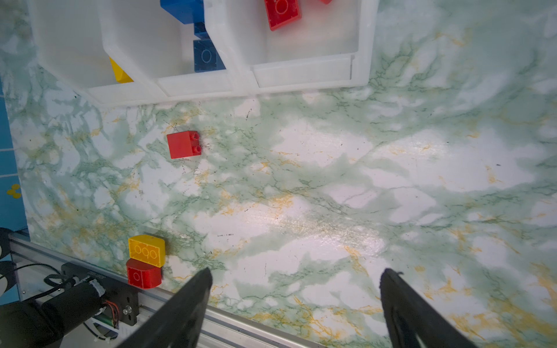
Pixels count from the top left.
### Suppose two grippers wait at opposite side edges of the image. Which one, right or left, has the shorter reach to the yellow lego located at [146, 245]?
left

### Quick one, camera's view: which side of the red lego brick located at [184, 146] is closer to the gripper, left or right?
right

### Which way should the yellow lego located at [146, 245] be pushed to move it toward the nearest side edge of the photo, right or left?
left

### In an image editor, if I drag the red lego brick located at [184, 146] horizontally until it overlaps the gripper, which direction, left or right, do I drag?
right

